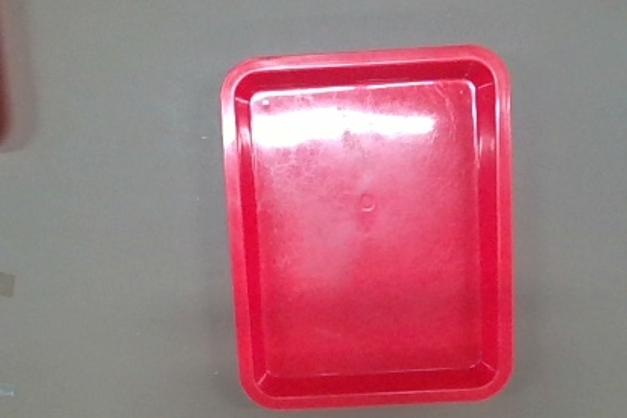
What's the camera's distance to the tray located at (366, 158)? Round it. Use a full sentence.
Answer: The depth of the tray located at (366, 158) is 22in.
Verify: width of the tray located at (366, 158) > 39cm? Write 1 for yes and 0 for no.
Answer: 0
